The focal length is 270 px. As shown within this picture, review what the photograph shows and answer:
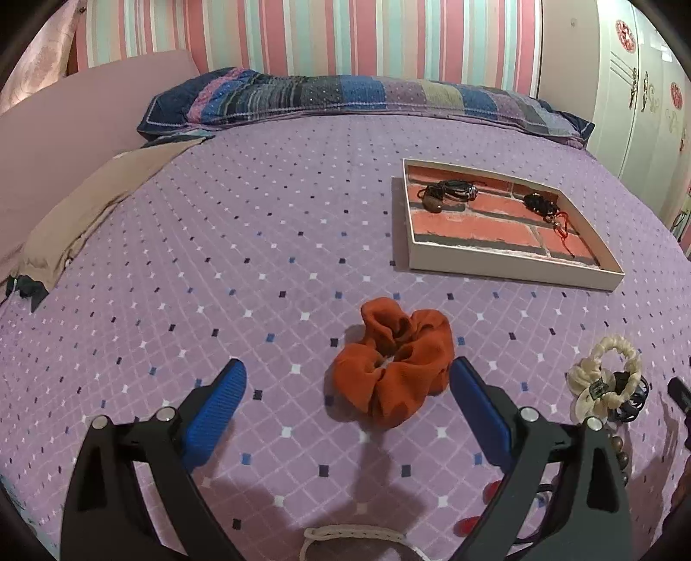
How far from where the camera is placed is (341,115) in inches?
33.94

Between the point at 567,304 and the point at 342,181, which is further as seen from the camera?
the point at 342,181

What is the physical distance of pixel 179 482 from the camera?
0.039 metres

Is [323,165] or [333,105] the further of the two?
[333,105]

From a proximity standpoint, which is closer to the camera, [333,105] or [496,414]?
[496,414]

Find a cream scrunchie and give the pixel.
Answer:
(605, 378)

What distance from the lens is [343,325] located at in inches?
8.88

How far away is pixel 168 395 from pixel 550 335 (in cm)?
35.6

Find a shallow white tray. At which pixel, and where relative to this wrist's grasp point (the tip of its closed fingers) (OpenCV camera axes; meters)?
(510,269), offset (0.178, -0.050, 0.119)

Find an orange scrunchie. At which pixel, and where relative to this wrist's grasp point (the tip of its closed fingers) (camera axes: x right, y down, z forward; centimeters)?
[395, 367], offset (3.0, 1.5, 2.0)

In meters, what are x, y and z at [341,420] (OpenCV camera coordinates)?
(-0.003, 0.095, 0.167)

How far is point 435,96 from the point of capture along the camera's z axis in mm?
828

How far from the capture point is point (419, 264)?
0.876ft

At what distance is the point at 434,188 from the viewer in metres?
0.363

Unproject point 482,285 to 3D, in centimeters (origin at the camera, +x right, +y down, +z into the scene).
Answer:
(14.3, 0.2, 25.4)

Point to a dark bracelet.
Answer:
(449,191)

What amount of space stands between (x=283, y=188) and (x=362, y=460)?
40.9cm

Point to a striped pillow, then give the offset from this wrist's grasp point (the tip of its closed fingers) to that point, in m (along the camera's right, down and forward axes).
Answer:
(367, 101), offset (0.083, -0.731, 0.714)

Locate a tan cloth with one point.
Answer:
[87, 202]

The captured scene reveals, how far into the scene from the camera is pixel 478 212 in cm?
35.4

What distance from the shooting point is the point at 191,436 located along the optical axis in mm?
61

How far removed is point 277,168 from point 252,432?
48.1cm

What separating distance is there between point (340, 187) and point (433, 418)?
361 mm
